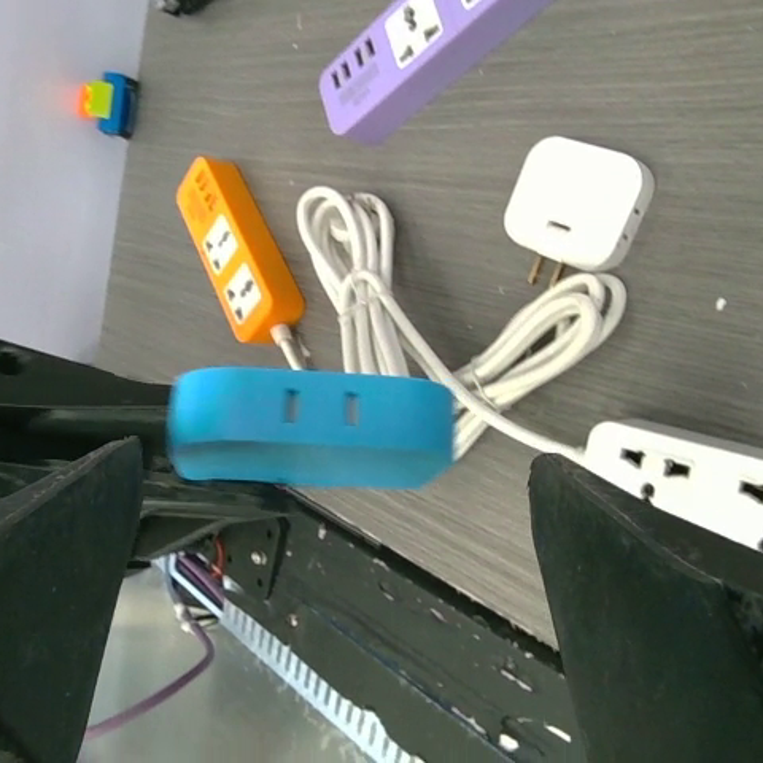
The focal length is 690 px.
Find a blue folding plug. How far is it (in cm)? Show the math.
Pixel: (271, 425)
Endpoints: (169, 422), (451, 435)
Apparent size = √((451 − 169)² + (435 − 422)²) = 282 px
Actual size ≈ 6.2 cm
Depth = focal length × actual size ÷ apparent size = 690 × 6.2 ÷ 282 = 15.2 cm
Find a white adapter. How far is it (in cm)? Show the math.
Pixel: (579, 202)
Endpoints: (554, 260), (601, 149)
Apparent size = √((601 − 554)² + (260 − 149)²) = 121 px
Actual size ≈ 5.6 cm
Depth = focal length × actual size ÷ apparent size = 690 × 5.6 ÷ 121 = 31.9 cm
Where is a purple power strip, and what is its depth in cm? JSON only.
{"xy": [429, 38], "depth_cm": 38.3}
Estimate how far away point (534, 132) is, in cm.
37.0
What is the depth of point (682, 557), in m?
0.086
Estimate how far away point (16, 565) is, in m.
0.093
